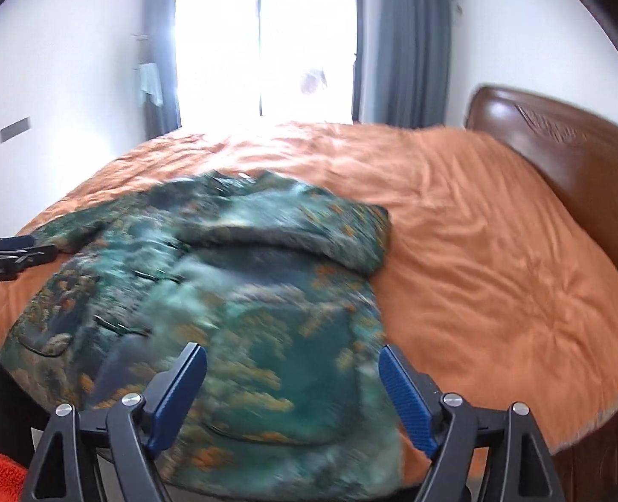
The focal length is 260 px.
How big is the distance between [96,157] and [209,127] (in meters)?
1.27

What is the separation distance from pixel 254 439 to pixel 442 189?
0.76 m

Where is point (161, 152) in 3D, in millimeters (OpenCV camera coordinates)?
(-617, -439, 940)

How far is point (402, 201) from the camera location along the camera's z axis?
58.0 centimetres

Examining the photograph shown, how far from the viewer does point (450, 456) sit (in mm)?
47

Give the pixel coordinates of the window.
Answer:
(262, 51)

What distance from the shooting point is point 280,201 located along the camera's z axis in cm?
47.8

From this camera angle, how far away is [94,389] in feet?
0.52

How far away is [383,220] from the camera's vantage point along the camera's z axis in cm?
45.1

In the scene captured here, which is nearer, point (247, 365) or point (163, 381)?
point (163, 381)

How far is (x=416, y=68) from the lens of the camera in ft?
5.96

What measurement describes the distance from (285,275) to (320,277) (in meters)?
0.04

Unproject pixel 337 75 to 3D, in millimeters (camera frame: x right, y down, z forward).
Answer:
(342, -1921, 2387)

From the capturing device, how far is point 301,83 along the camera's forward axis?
247.6 centimetres

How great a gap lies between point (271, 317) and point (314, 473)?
0.15 m

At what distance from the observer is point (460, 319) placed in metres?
0.29

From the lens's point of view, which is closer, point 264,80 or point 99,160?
point 99,160
